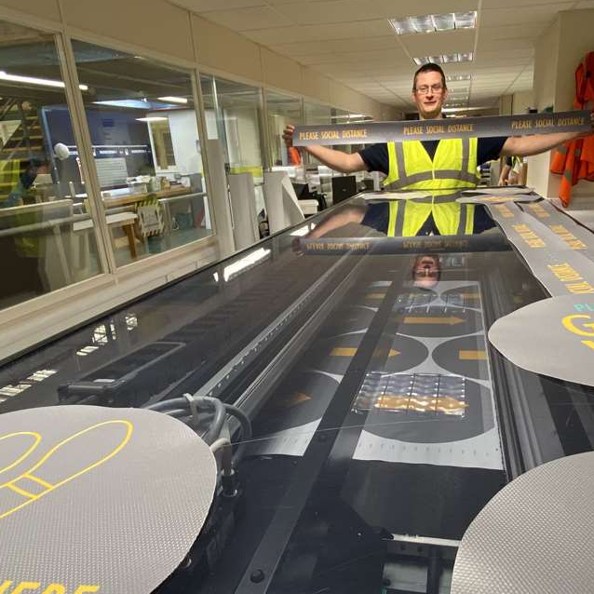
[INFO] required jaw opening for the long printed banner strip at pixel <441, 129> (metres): 0.09
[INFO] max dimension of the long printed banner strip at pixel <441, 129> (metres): 1.34
